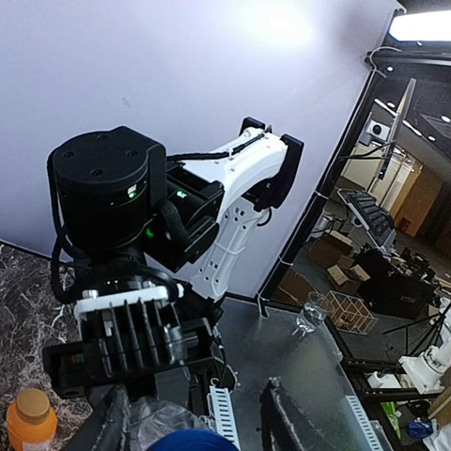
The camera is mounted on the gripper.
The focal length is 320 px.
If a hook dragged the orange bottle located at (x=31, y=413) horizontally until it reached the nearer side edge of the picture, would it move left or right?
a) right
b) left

b

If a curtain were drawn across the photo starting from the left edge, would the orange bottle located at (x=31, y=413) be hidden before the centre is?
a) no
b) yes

b

